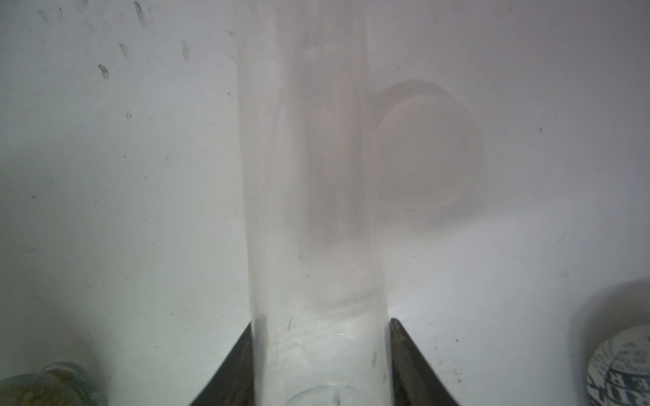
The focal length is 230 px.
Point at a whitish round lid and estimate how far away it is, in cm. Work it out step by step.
Location: (428, 151)
Edges: (373, 144), (483, 148)
Span in the image = sqrt((483 - 373)**2 + (148 - 144)**2) = 110 px
Physical span ~ 6.0 cm
Distance = focal length * physical span / span in the image = 230 * 6.0 / 110 = 12.5 cm
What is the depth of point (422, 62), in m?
0.124
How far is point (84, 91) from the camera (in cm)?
13.9
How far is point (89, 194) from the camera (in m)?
0.145
